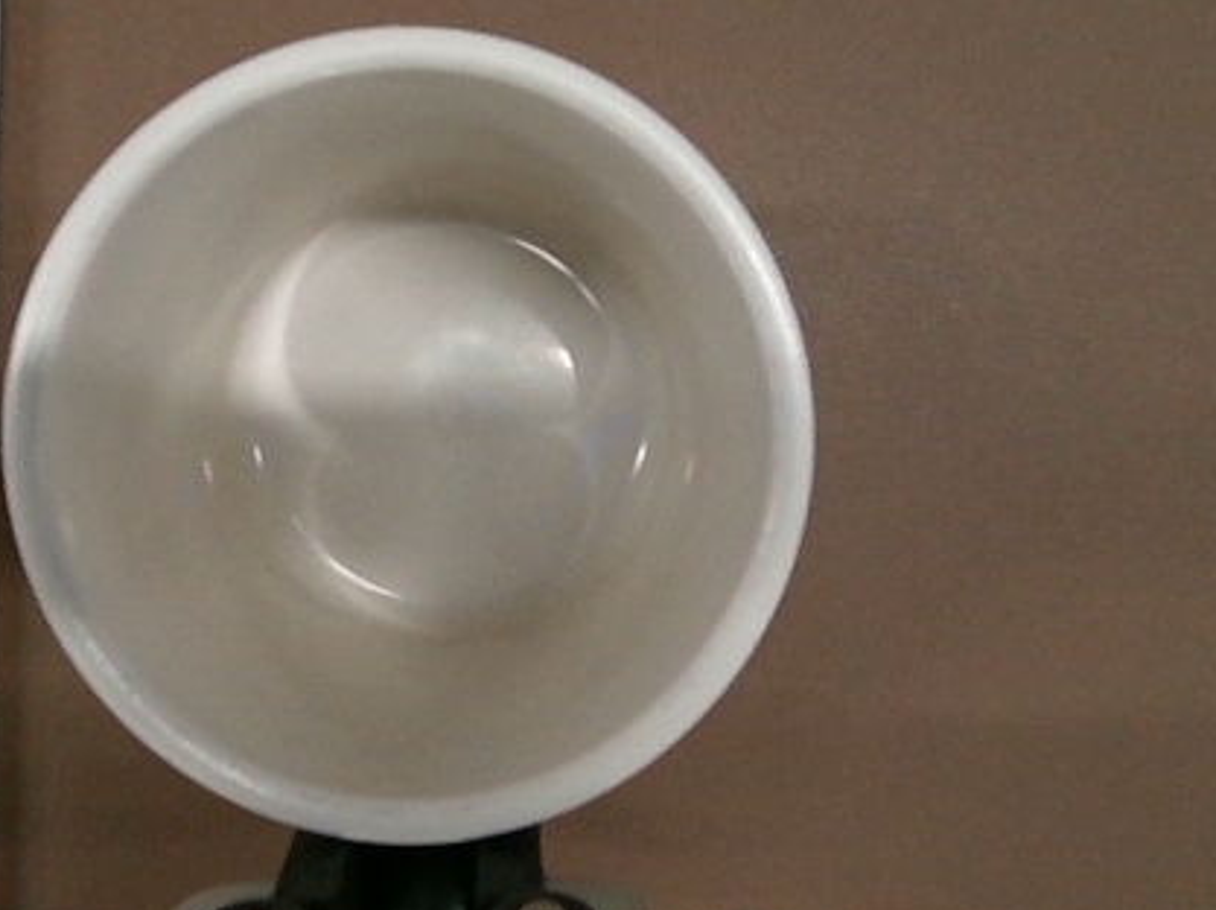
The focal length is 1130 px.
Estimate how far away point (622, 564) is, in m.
0.19
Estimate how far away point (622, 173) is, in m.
0.14
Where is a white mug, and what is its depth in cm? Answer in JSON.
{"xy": [412, 427], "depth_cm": 19.4}
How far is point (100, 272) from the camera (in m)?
0.14
